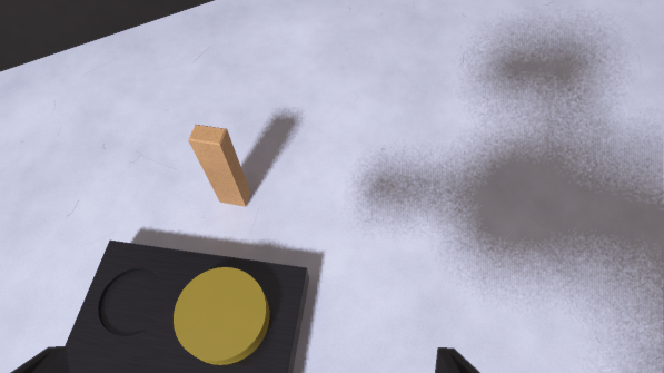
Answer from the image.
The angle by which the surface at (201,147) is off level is 89°.
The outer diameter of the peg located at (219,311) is 4.7 cm.
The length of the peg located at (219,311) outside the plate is 1.2 cm.
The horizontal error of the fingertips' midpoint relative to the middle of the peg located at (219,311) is 6.3 cm.
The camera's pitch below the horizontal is 59°.
